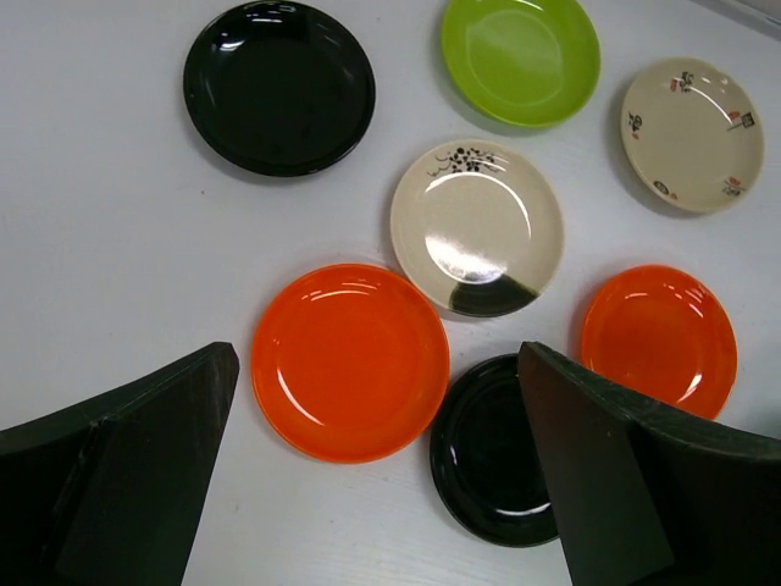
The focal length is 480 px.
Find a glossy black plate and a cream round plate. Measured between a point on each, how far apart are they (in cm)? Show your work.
Glossy black plate: at (486, 470), depth ≈ 37.8 cm
Cream round plate: at (476, 216), depth ≈ 41.1 cm
Offset across the image ≈ 20.7 cm
Depth offset = 41.1 - 37.8 = 3.3 cm
Total distance = √(offset across the image² + depth offset²) = √(20.7² + 3.3²) = 21.0 cm
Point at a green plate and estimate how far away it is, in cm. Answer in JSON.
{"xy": [521, 57], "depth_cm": 43.5}
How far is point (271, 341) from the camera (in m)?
0.36
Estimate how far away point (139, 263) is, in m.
0.36
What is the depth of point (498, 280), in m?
0.41
